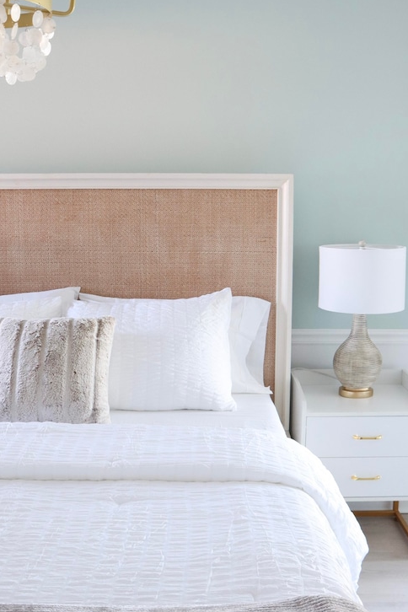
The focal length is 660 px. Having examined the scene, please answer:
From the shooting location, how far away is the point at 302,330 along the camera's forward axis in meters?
2.98

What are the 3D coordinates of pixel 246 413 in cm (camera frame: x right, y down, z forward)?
(16, 40, 244)

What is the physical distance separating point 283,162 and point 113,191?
2.49 feet

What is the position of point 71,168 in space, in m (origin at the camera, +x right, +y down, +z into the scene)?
(-0.59, -0.61, 2.88)

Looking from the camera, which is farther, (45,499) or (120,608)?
(45,499)

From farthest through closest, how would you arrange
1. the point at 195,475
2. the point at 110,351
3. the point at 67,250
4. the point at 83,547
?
the point at 67,250, the point at 110,351, the point at 195,475, the point at 83,547

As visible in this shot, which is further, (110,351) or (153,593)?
(110,351)

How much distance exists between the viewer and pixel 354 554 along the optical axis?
1868mm

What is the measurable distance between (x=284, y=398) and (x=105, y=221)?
1079 mm

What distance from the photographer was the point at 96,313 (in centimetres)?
255

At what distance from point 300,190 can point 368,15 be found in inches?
31.4

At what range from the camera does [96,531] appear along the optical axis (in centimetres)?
149

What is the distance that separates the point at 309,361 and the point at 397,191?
854 mm

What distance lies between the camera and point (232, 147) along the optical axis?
2.87m

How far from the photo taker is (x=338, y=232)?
9.59 feet

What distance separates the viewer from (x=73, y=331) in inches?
88.2

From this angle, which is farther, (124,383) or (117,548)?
(124,383)

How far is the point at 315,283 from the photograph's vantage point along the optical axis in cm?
296

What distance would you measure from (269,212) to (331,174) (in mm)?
355

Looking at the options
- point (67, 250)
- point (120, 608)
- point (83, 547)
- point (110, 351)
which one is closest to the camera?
point (120, 608)

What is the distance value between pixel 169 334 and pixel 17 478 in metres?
0.88

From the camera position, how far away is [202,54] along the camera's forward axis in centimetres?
280

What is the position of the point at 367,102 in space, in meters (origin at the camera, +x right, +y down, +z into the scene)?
(0.72, -0.89, 2.84)
